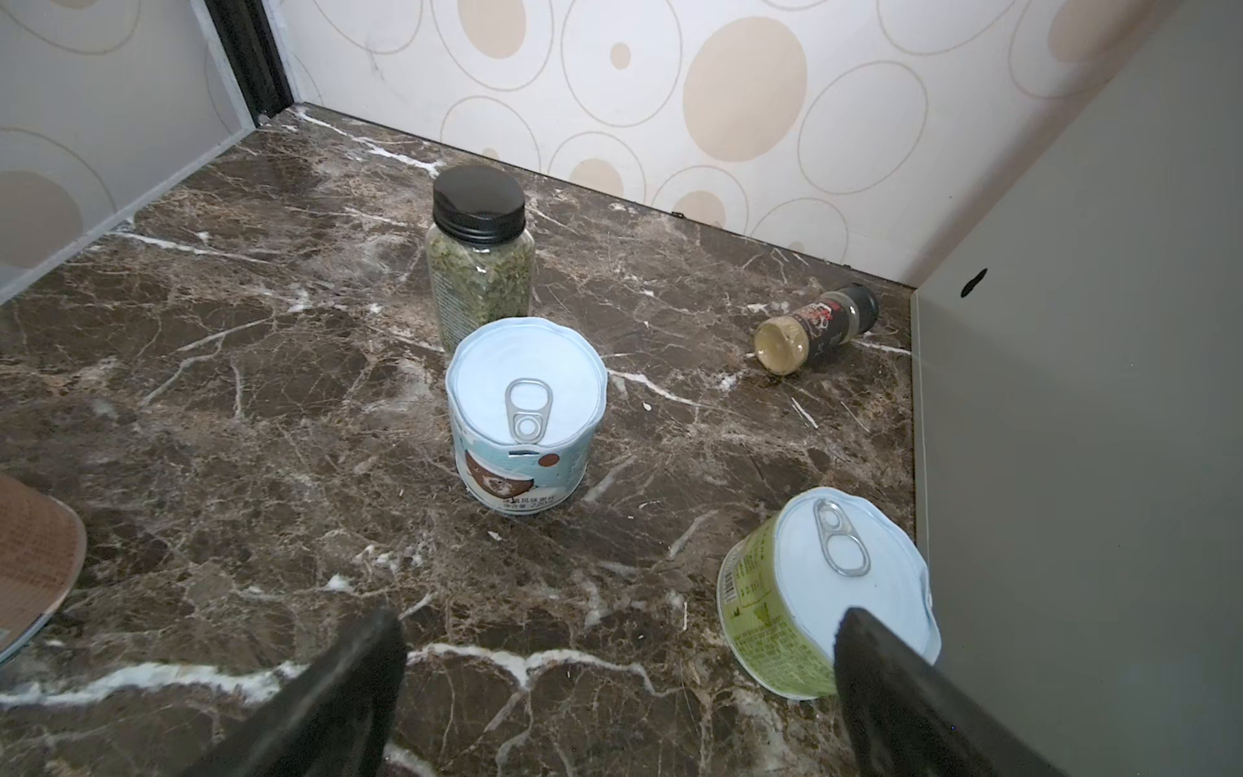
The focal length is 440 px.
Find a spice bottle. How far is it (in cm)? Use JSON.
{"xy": [481, 244], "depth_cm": 20.4}
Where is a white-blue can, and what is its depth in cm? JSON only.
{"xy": [528, 376], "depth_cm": 20.6}
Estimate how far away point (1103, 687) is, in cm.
15.2
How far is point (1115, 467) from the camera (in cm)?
18.1
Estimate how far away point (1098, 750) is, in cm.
14.6
